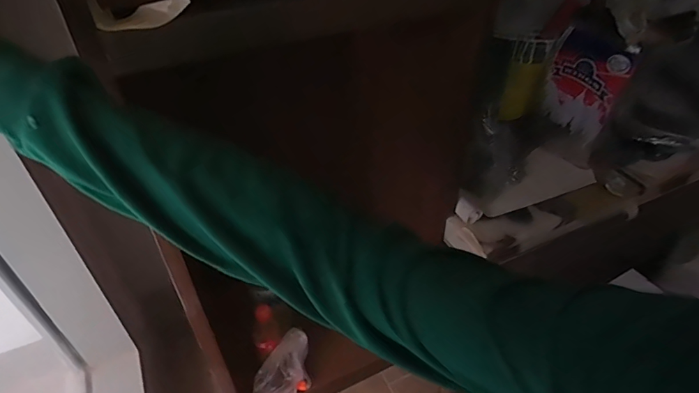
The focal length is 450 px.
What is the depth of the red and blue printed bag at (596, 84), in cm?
81.6
